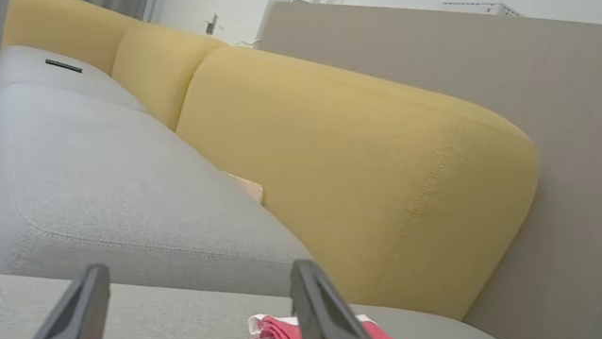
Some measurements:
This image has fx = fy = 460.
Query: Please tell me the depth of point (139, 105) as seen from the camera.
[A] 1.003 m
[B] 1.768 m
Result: [B]
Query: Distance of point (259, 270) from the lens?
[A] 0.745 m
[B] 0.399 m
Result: [A]
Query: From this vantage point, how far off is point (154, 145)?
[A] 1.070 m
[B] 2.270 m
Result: [A]
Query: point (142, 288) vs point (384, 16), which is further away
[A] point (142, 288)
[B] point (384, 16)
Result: [B]
